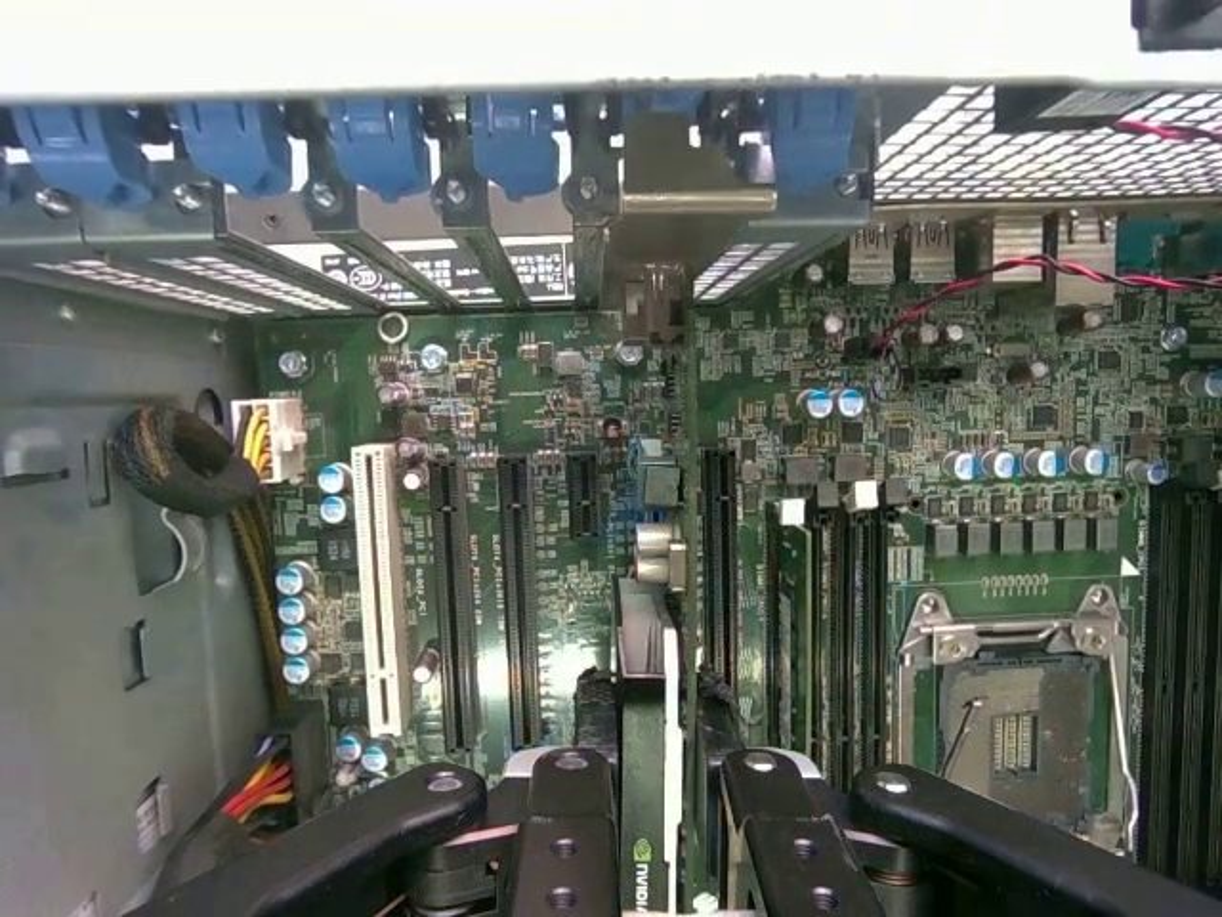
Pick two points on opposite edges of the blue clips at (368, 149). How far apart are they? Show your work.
Physical size ~ 1.2 cm
Edges: (338, 155), (422, 139)
Apparent size = sqrt((422 - 338)**2 + (155 - 139)**2) = 86 px
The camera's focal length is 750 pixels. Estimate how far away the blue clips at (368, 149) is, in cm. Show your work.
Distance from the camera = focal length * physical size / apparent size = 750 * 1.2 / 86 = 10.5 cm
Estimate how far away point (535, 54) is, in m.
0.075
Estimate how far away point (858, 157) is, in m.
0.117
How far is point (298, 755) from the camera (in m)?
0.213
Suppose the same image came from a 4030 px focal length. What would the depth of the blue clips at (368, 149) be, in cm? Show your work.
Distance from the camera = focal length * physical size / apparent size = 4030 * 1.2 / 86 = 56.2 cm
